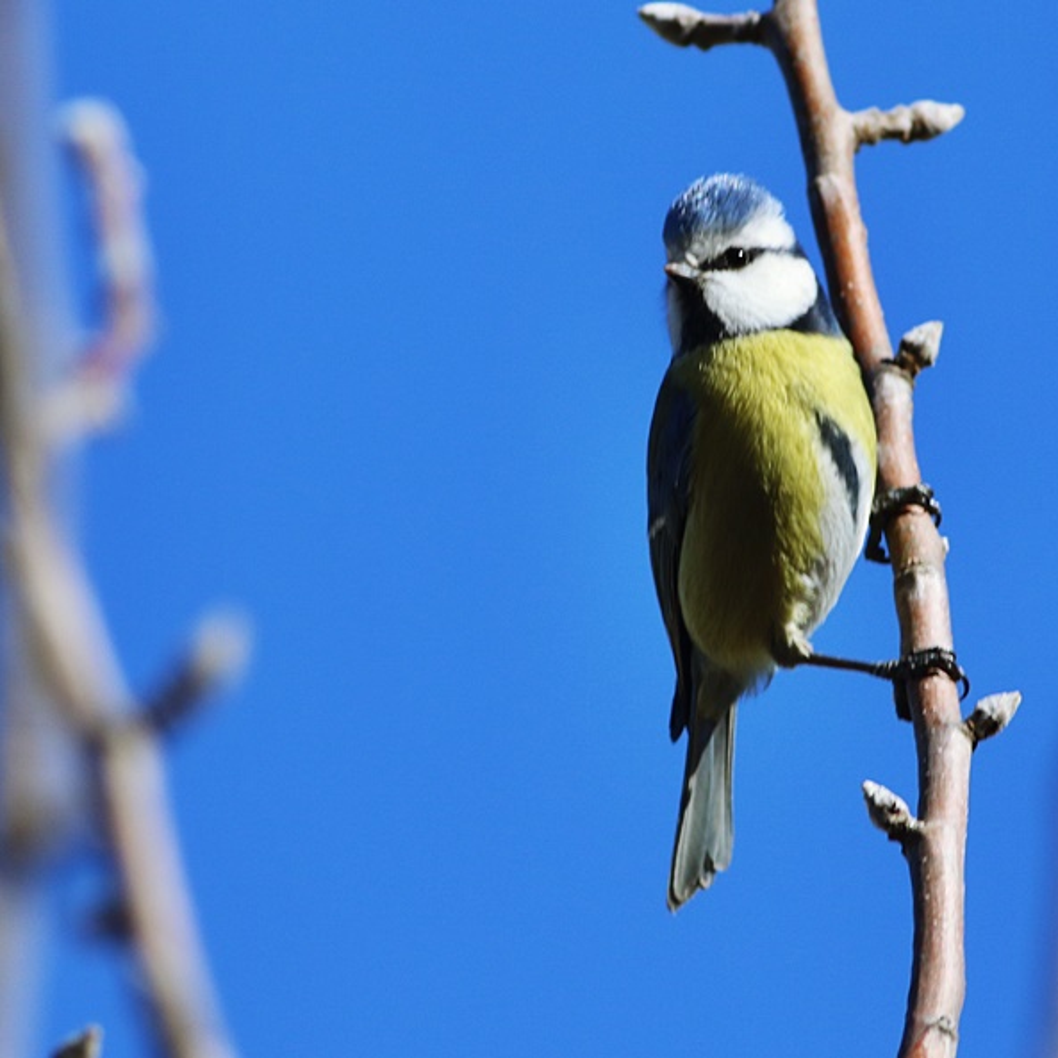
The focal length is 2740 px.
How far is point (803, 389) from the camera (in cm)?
43.1
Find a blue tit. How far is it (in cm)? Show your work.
Location: (744, 480)
Opposite edges: (702, 887), (766, 191)
Apparent size = √((766 - 702)² + (887 - 191)²) = 699 px
Actual size ≈ 11.3 cm
Depth = focal length · actual size / apparent size = 2740 · 11.3 / 699 = 44.3 cm
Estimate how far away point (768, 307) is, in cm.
45.3
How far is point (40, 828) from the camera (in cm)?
21.6
